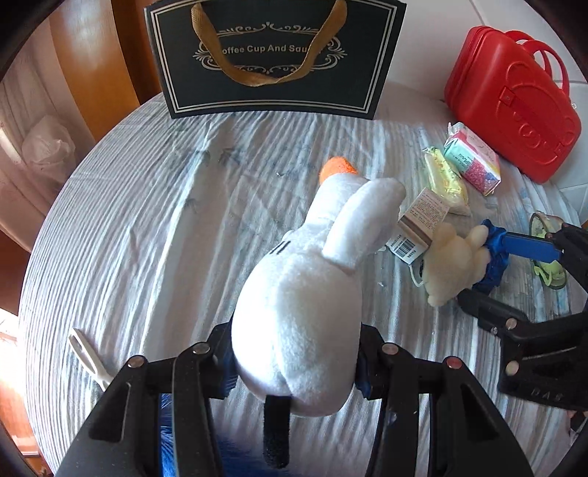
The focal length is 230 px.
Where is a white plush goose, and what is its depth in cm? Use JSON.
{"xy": [305, 305], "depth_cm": 6.5}
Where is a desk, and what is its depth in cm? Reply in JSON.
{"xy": [147, 228], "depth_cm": 16.8}
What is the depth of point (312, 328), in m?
0.062
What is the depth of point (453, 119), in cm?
30.1
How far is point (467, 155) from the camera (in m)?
0.194
